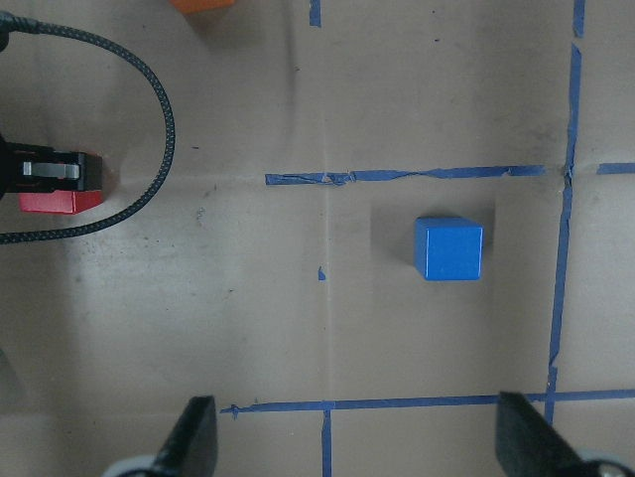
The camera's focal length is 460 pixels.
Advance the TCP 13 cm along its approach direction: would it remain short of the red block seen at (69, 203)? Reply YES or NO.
YES.

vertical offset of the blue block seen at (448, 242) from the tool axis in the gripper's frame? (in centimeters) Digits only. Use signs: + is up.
+2.7

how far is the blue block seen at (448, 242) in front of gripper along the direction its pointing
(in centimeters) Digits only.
24.6

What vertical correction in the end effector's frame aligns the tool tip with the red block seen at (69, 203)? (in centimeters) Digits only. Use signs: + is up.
+6.2

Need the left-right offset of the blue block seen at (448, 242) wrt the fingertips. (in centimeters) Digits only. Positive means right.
+10.0

